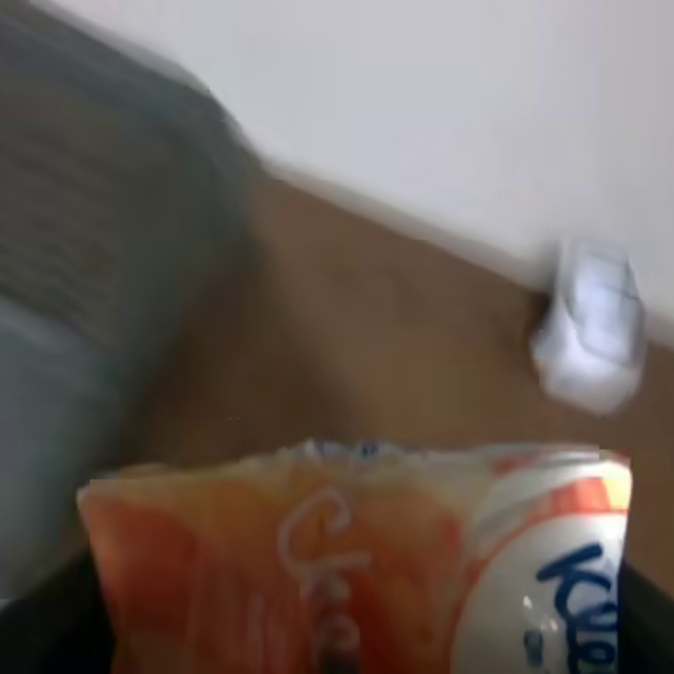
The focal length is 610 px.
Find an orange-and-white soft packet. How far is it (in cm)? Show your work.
Pixel: (319, 558)
Edge pixels: (96, 557), (620, 557)
Size in the image = 620 - 96 = 524 px
Physical size ≈ 5.7 cm
Depth = focal length * physical size / size in the image = 610 * 5.7 / 524 = 6.6 cm
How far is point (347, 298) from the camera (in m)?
0.610
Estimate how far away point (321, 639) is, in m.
0.064
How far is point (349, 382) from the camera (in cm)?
56.1
